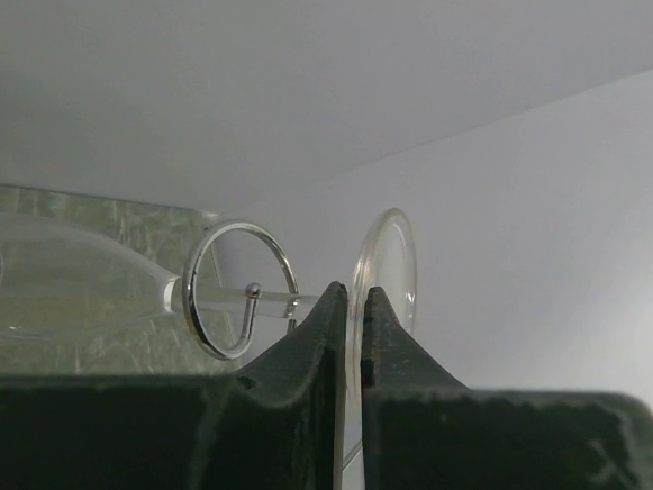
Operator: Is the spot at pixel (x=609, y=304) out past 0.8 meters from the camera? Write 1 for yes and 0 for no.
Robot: 0
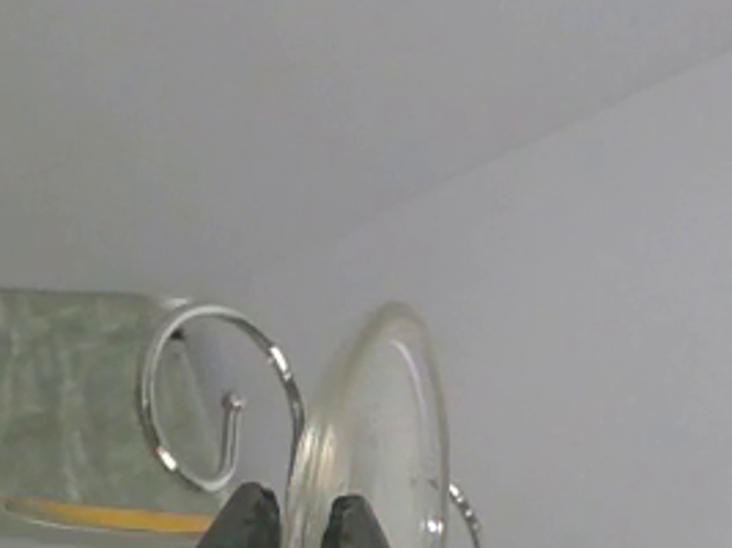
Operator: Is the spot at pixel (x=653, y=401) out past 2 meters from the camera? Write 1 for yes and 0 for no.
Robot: 0
